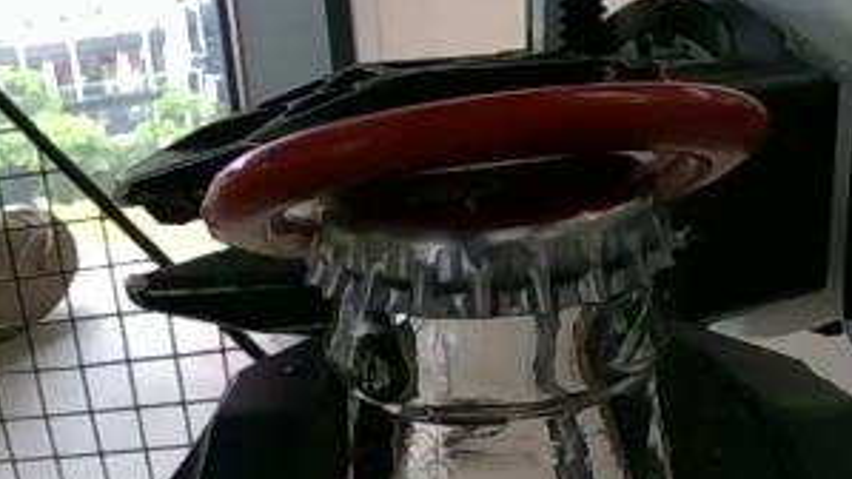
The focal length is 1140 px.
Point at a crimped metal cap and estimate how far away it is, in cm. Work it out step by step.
Position in the image: (594, 258)
Opposite edges: (309, 276), (670, 252)
Size in pixels = √((670 - 309)² + (276 - 252)²) = 362 px
Actual size ≈ 2.8 cm
Depth = focal length × actual size / size in pixels = 1140 × 2.8 / 362 = 8.8 cm
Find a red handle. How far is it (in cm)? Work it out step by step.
Position in the image: (696, 132)
Opposite edges: (205, 204), (765, 117)
Size in pixels = √((765 - 205)² + (204 - 117)²) = 567 px
Actual size ≈ 4.4 cm
Depth = focal length × actual size / size in pixels = 1140 × 4.4 / 567 = 8.8 cm
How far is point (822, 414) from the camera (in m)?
0.092
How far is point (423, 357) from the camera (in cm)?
8.5
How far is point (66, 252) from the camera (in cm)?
69.9
